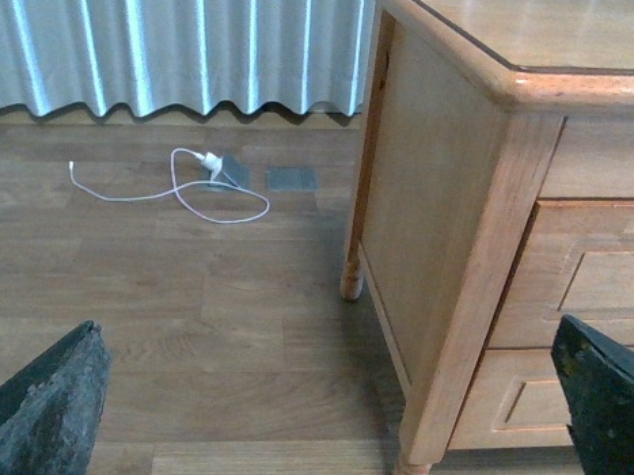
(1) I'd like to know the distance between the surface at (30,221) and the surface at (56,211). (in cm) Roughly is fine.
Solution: 6 cm
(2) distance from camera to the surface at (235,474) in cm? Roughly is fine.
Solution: 66 cm
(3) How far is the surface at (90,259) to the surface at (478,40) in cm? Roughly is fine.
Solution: 82 cm
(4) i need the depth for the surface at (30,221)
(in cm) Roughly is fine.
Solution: 106 cm
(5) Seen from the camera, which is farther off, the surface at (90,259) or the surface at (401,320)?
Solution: The surface at (90,259)
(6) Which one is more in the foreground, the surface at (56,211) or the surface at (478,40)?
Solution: The surface at (478,40)
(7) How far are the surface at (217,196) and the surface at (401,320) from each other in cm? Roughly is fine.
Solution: 68 cm
